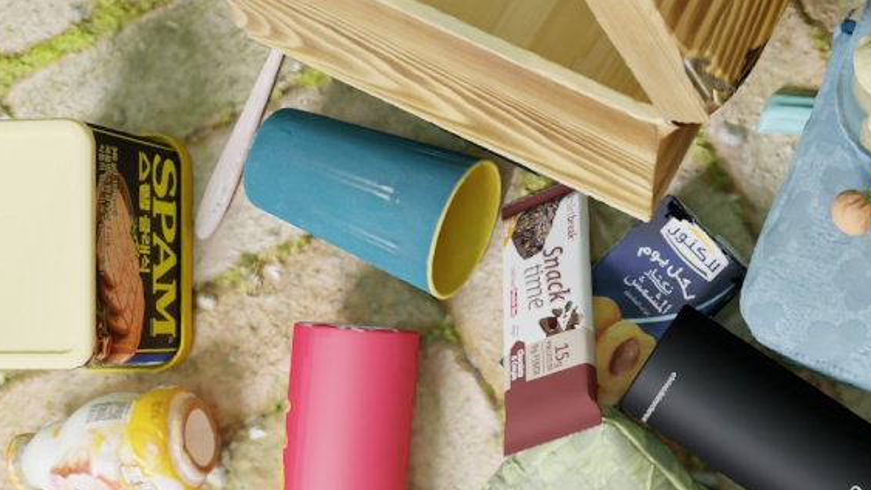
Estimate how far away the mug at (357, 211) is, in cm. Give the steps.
Endpoints: (260, 125), (489, 240)
Real span ~ 13.7 cm
Span in the image = sqrt((489 - 260)**2 + (240 - 125)**2) = 256 px
Focal length ~ 1420 px
Distance from the camera = focal length * real span / span in the image = 1420 * 13.7 / 256 = 76.0 cm
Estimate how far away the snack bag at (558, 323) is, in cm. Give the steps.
Endpoints: (548, 202), (551, 441)
Real span ~ 12.3 cm
Span in the image = sqrt((551 - 548)**2 + (441 - 202)**2) = 239 px
Distance from the camera = focal length * real span / span in the image = 1420 * 12.3 / 239 = 73.1 cm
